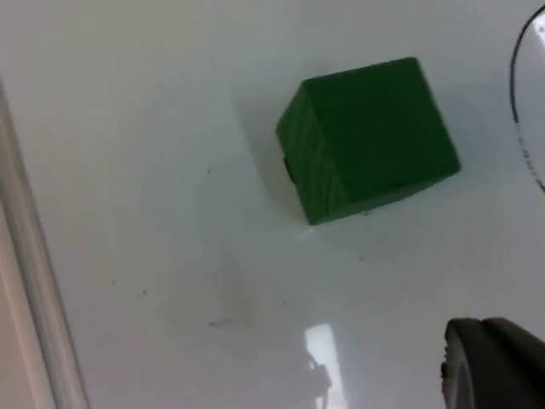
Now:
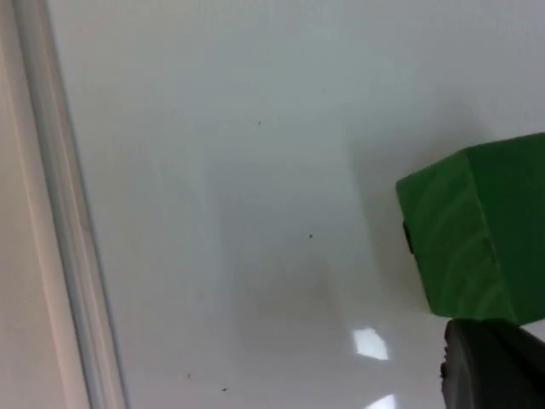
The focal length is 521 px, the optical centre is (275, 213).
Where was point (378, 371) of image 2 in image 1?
[270, 274]
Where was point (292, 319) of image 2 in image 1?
[197, 239]
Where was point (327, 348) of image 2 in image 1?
[228, 260]
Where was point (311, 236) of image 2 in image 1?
[209, 171]
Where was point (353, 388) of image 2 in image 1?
[251, 288]
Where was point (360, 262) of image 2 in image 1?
[250, 191]
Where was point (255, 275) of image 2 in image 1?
[164, 207]
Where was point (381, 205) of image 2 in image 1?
[264, 147]
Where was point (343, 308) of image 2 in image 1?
[239, 228]
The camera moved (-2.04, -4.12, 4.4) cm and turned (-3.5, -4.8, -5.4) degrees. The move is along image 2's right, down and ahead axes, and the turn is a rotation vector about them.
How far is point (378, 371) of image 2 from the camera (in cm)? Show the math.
Same point in image 1: (270, 274)
Lens distortion: small
Without the rotation = (270, 274) rotated by (3.5, 4.8, 5.4) degrees = (309, 243)
Parallax in y = 243 − 371 = -128 px
Pixels from centre = 243 − 213 = 30 px
Depth = (focal length × move down − pixels from centre × move ahead) / parallax = (521 × (-4.12) − 30 × 4.4) / (-128) = (-2146.52 − 132) / (-128) = -2278.52 / (-128) = 17.8 cm
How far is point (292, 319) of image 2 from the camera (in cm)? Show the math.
Same point in image 1: (197, 239)
Lens distortion: small
Without the rotation = (197, 239) rotated by (3.5, 4.8, 5.4) degrees = (241, 202)
Parallax in y = 202 − 319 = -117 px
Pixels from centre = 202 − 213 = -11 px
Depth = (focal length × move down − pixels from centre × move ahead) / parallax = (521 × (-4.12) − (-11) × 4.4) / (-117) = (-2146.52 − (-48.4)) / (-117) = -2098.12 / (-117) = 17.9 cm
